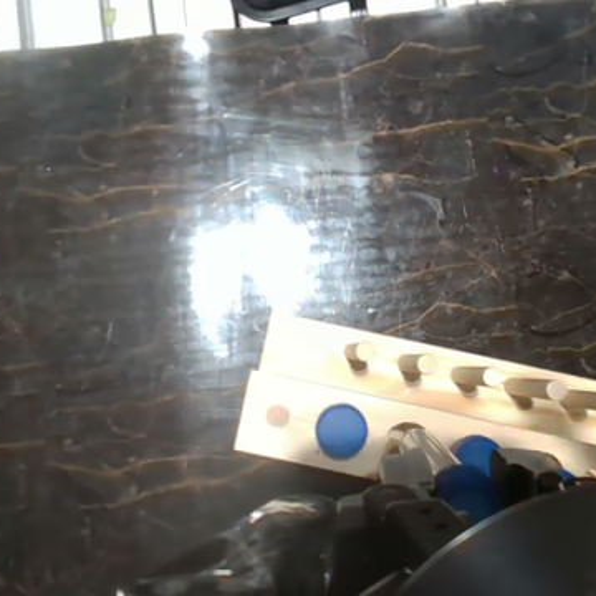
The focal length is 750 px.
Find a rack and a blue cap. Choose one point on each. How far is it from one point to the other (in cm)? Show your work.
Rack: pixel (452, 394), depth ≈ 39.7 cm
Blue cap: pixel (340, 431), depth ≈ 29.4 cm
Gap across the image ≈ 6.1 cm
Depth gap = 39.7 − 29.4 = 10.3 cm
Straight-line distance = √(gap across the image² + depth gap²) = √(6.1² + 10.3²) = 12.0 cm
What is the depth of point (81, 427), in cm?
39.7
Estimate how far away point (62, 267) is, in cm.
40.2
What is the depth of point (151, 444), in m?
0.399
